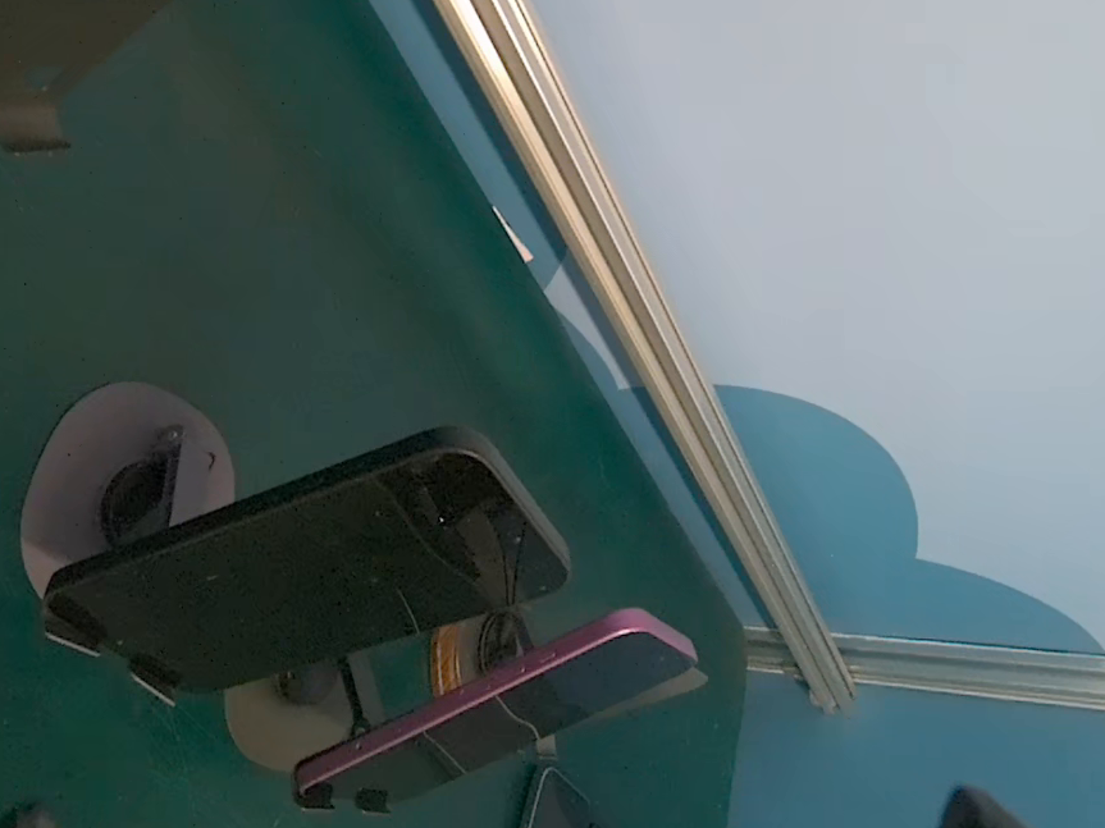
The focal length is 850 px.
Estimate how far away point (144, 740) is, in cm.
31.0
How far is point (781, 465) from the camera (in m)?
0.68
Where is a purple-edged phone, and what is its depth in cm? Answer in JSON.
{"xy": [613, 660], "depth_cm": 29.1}
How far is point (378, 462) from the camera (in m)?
0.21
